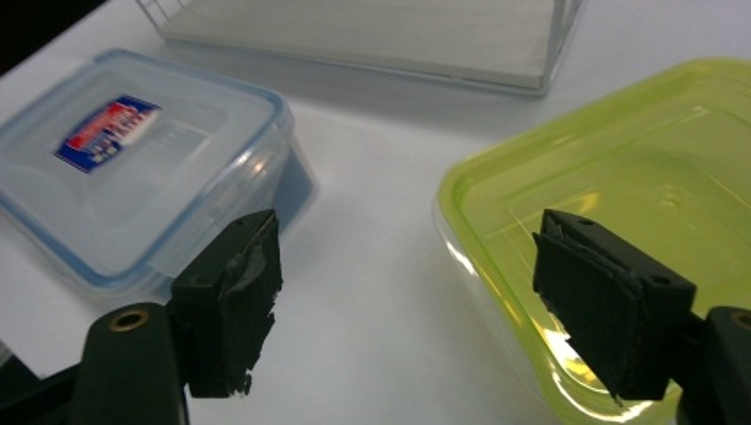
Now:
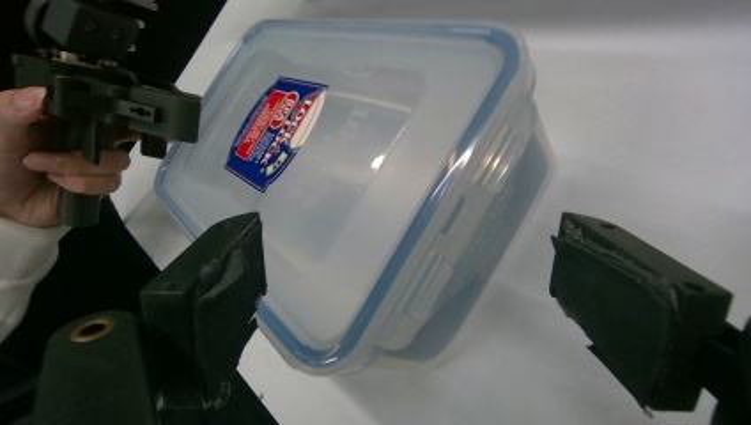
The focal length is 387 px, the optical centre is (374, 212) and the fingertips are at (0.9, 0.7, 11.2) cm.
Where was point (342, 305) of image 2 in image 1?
[135, 248]
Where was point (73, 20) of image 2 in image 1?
out of view
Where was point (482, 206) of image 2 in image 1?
[247, 194]
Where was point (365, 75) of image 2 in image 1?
[188, 105]
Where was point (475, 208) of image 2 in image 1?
[242, 194]
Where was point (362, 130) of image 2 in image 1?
[178, 139]
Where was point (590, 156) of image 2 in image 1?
[339, 186]
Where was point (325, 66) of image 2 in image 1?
[161, 94]
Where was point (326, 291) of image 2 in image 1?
[124, 240]
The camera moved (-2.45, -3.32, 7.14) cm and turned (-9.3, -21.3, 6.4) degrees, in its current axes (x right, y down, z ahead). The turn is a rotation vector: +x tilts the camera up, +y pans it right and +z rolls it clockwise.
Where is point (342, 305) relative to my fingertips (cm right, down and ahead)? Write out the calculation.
In image 1: (135, 248)
Lens distortion: small
Without the rotation = (135, 248) rotated by (9.3, 21.3, -6.4) degrees = (305, 199)
Parallax in y = 199 - 305 = -106 px
Pixels from centre = 199 - 212 = -13 px
Depth = (focal length * move down - pixels from centre * move ahead) / parallax = (387 * (-3.32) - (-13) * 7.14) / (-106) = (-1284.84 - (-92.82)) / (-106) = -1192.02 / (-106) = 11.2 cm
Right of the camera = (x - centre x) * depth / focal length = (342 - 374) * 11.2 / 387 = -0.9 cm
Down from the camera = (y - centre y) * depth / focal length = (305 - 212) * 11.2 / 387 = 2.7 cm
From the fingertips = (right, down, depth) - fingertips = (-0.9, 2.7, 11.2) - (0.9, 0.7, 11.2) = (-1.8, 2.0, 0.0) cm
If I closed now, would that point be between the fingertips? no
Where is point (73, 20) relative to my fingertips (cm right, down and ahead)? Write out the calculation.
In image 1: out of view, so can't triangulate
Depth by eye: about 23.0 cm
Right of the camera: about -18.1 cm
Down from the camera: about -11.5 cm
From the fingertips = (right, down, depth) - fingertips = (-18.1, -11.5, 23.0) - (0.9, 0.7, 11.2) = (-19.0, -12.2, 11.8) cm
If I closed now, would that point be between the fingertips? no
